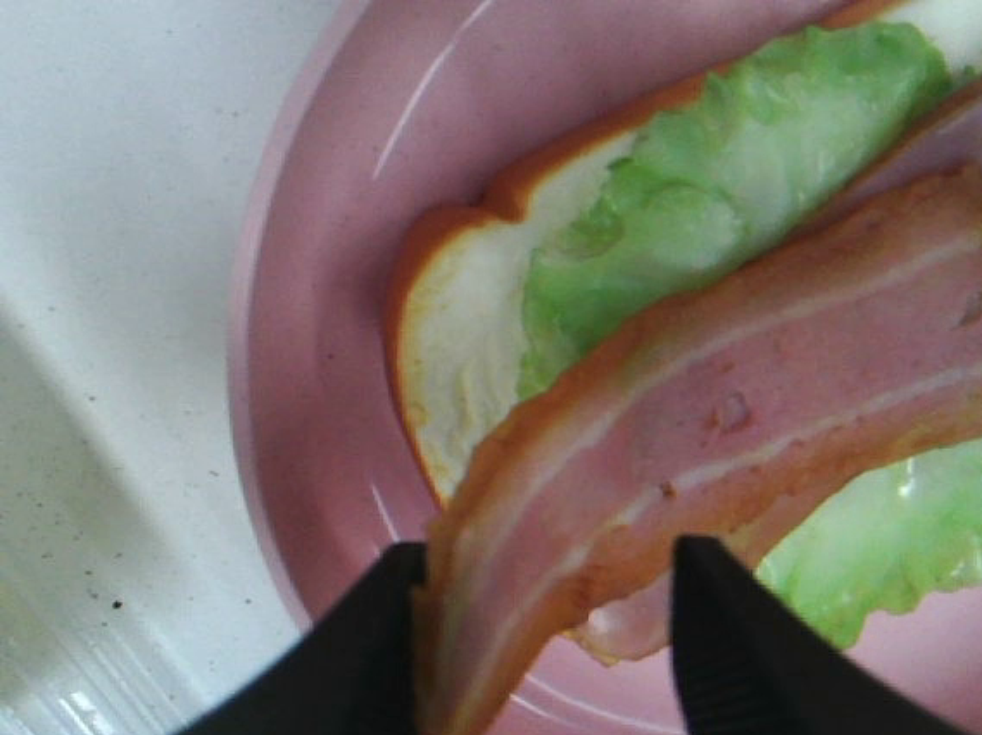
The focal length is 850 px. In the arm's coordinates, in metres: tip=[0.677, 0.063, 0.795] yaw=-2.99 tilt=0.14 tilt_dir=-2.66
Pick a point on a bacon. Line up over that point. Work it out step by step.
Bacon: at (910, 328)
Going straight down, the gripper lands at: (548, 599)
Error right in the picture: about 0.065 m
Error up in the picture: about 0.032 m
Picture right, in the arm's axes = (cos(yaw), sin(yaw)) = (cos(-2.99), sin(-2.99)) = (-0.989, -0.151)
Picture up, in the arm's axes = (-sin(yaw), cos(yaw)) = (0.151, -0.989)
Move = error right * picture right + error up * picture up = 0.065 * (-0.989, -0.151) + 0.032 * (0.151, -0.989) = (-0.059, -0.041) m
Target = tip + move = (0.677, 0.063) + (-0.059, -0.041) = (0.618, 0.022) m
Distance to move = sqrt((-0.059)^2 + (-0.041)^2) = 0.072 m
Lined up before moving (within 0.02 m)? 0.072 >= 0.02, so no
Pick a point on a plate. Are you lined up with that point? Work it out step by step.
Plate: at (420, 94)
Going straight down, the gripper lands at: (548, 599)
Error right in the picture: about -0.016 m
Error up in the picture: about 0.067 m
Picture right, in the arm's axes = (cos(yaw), sin(yaw)) = (cos(-2.99), sin(-2.99)) = (-0.989, -0.151)
Picture up, in the arm's axes = (-sin(yaw), cos(yaw)) = (0.151, -0.989)
Move = error right * picture right + error up * picture up = -0.016 * (-0.989, -0.151) + 0.067 * (0.151, -0.989) = (0.026, -0.064) m
Target = tip + move = (0.677, 0.063) + (0.026, -0.064) = (0.703, -0.001) m
Distance to move = sqrt(0.026^2 + (-0.064)^2) = 0.069 m
Lined up (within 0.02 m)? 0.069 >= 0.02, so no
